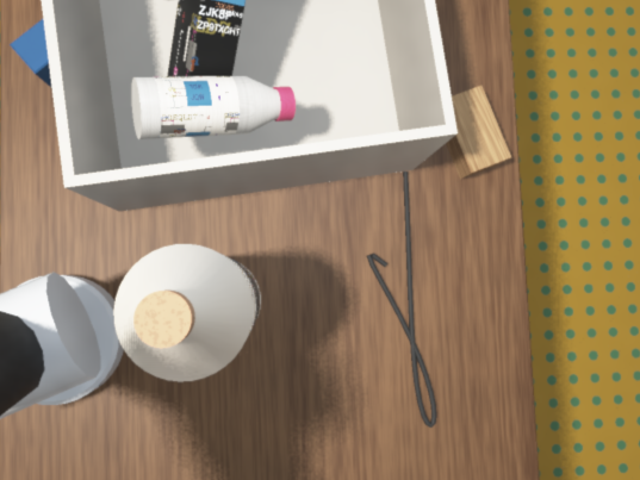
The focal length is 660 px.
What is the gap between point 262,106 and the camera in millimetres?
545

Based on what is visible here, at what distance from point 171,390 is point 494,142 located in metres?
0.400

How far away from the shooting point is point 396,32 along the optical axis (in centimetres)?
62.3

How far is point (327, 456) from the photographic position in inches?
25.71

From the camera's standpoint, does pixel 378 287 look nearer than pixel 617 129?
Yes

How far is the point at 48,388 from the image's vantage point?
0.502 metres

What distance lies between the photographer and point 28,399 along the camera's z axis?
50.3 cm

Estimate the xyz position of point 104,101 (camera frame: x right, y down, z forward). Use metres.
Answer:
(-0.205, -0.131, 0.620)

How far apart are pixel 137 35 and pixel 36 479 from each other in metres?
0.446

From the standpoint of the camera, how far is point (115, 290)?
2.131ft

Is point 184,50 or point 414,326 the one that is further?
point 414,326

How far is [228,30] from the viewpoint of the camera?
1.810 feet

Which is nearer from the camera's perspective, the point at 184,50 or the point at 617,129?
the point at 184,50

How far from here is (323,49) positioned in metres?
0.675

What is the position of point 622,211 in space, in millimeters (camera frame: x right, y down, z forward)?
(665, -63, 1433)

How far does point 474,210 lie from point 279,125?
8.66 inches

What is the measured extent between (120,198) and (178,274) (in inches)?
8.45
